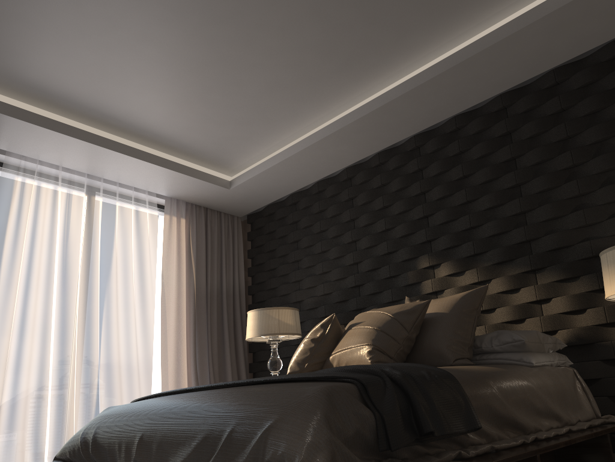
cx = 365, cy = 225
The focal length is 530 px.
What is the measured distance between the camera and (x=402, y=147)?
14.6ft

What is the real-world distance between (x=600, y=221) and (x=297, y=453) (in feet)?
7.96

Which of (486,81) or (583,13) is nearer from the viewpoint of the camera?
(583,13)

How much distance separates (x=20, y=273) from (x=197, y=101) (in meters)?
1.87

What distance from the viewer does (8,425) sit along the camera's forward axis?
370 cm

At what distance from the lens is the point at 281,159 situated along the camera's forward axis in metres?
4.61

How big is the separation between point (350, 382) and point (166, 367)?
3.46m

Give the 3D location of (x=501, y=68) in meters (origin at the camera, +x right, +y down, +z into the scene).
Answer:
(0.90, -1.04, 3.51)

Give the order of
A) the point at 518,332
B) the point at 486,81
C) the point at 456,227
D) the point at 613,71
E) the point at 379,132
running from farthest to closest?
the point at 379,132 > the point at 456,227 > the point at 486,81 > the point at 613,71 > the point at 518,332

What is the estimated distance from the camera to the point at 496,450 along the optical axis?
215 cm

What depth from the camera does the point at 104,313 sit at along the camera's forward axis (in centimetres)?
446

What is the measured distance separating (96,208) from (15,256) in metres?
0.78

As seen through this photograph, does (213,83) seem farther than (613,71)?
Yes

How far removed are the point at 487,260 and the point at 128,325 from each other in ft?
10.2

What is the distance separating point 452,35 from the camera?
343 cm

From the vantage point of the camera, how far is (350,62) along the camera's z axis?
11.9ft

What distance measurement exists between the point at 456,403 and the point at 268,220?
3.89 metres

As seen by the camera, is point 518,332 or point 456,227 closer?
point 518,332

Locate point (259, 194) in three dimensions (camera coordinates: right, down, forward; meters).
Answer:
(-1.07, -0.32, 5.31)

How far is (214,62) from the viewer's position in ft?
11.5

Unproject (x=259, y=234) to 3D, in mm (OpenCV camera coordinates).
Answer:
(-1142, 99, 5698)

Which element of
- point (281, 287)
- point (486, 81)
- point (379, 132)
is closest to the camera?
point (486, 81)

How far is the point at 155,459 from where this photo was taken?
6.62ft
